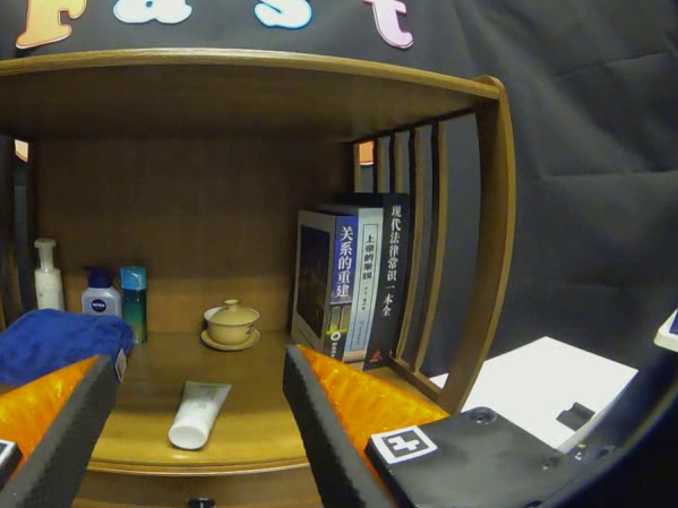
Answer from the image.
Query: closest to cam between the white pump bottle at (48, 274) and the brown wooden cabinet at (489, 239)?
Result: brown wooden cabinet
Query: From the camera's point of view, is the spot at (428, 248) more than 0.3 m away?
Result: Yes
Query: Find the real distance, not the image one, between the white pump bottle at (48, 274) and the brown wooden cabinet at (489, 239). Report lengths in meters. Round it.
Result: 0.61
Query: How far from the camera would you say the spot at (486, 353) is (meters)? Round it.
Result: 0.37
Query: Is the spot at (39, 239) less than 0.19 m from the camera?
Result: No
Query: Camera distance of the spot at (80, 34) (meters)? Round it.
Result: 0.70
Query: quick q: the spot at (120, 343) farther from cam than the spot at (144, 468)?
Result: Yes
